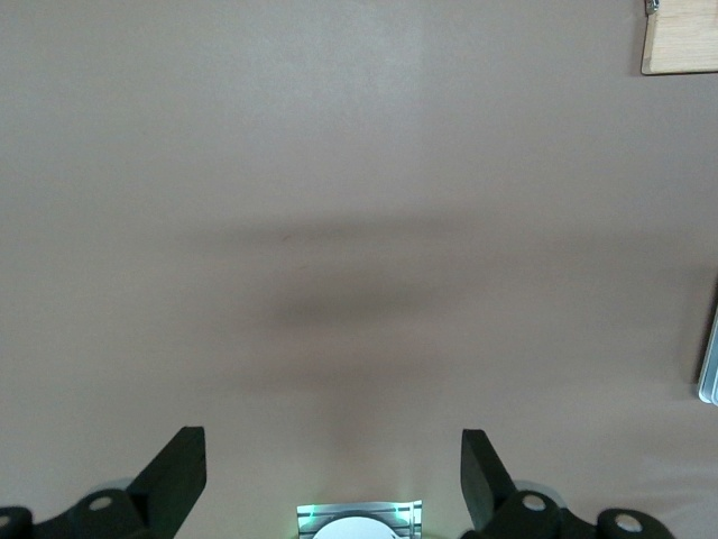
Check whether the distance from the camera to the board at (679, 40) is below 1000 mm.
Yes
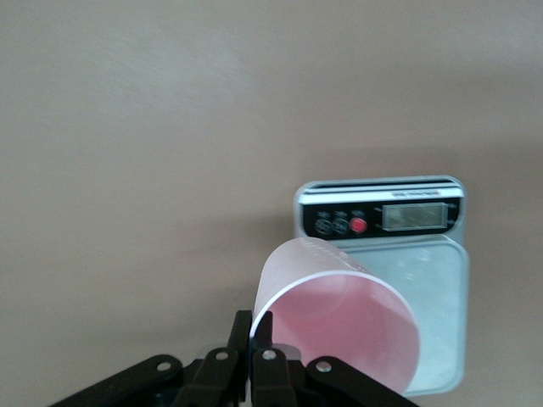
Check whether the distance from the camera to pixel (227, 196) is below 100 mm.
No
